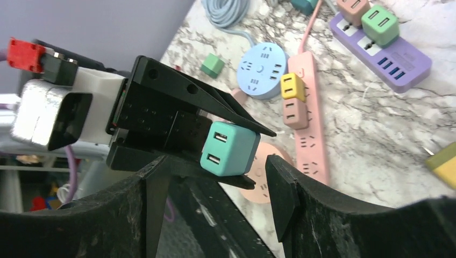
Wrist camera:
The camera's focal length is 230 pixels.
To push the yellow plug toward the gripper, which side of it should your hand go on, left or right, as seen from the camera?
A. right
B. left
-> A. right
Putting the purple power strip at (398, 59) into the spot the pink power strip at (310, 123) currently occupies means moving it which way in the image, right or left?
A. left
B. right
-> A. left
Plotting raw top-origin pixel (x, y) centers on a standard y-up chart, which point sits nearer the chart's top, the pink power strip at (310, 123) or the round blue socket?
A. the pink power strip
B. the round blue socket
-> A. the pink power strip
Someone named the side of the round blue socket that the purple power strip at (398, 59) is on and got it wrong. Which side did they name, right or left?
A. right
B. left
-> B. left
